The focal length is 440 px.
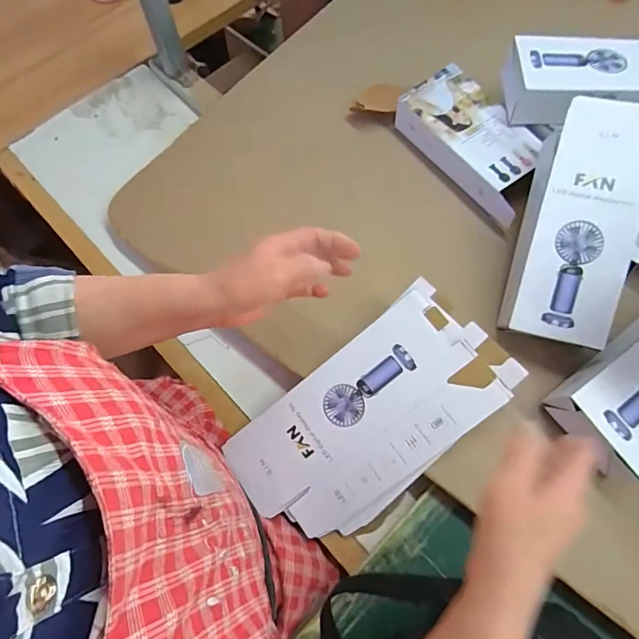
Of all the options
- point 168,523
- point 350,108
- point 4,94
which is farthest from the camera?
point 4,94

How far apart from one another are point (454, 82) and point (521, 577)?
0.58m

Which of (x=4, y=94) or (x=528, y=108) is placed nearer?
(x=528, y=108)

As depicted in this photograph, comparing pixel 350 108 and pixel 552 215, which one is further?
pixel 350 108

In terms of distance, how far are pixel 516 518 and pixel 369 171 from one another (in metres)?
0.52

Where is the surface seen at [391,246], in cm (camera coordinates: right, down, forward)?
(11.2, -11.5, 68.5)

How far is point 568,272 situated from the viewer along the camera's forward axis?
45.9 cm

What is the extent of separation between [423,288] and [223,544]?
12.04 inches

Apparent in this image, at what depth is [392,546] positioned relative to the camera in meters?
0.46

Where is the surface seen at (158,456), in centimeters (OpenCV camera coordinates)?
(-10.3, 8.8, 28.1)

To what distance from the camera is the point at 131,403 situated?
281 mm

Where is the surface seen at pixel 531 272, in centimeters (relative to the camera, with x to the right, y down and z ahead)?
(22.8, -5.0, 47.1)

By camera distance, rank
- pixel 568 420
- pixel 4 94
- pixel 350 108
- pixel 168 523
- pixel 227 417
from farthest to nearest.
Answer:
pixel 4 94
pixel 350 108
pixel 227 417
pixel 568 420
pixel 168 523

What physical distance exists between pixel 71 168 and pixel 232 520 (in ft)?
2.06

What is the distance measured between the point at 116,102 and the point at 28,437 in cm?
65.8

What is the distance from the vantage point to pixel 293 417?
0.49 m

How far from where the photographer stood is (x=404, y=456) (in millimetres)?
456

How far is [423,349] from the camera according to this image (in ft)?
1.50

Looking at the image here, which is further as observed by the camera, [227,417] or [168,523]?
[227,417]

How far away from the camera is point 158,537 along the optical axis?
9.73 inches

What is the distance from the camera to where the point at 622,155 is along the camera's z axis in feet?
1.49

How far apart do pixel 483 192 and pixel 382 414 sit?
1.022ft

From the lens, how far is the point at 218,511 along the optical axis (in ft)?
1.05
